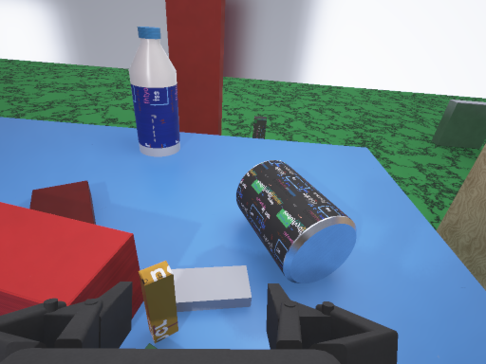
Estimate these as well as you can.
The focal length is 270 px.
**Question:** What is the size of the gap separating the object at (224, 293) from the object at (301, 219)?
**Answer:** 2.4 cm

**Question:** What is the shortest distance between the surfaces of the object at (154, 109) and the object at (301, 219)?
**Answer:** 19.1 cm

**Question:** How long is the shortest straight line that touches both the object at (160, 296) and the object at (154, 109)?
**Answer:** 28.4 cm

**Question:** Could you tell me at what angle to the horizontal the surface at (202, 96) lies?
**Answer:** 90°

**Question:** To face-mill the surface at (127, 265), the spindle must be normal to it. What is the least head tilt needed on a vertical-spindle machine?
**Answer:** 90°

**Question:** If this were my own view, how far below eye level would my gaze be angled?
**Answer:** 31°

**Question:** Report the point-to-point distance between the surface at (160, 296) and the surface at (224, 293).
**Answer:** 6.2 cm

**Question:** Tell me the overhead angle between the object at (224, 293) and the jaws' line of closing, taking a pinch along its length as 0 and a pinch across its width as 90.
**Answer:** 6°

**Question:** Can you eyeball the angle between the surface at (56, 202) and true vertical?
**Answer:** 90°

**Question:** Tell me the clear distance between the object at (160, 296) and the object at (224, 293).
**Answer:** 0.5 cm

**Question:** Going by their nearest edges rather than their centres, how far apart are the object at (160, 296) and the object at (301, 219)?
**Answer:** 8.6 cm

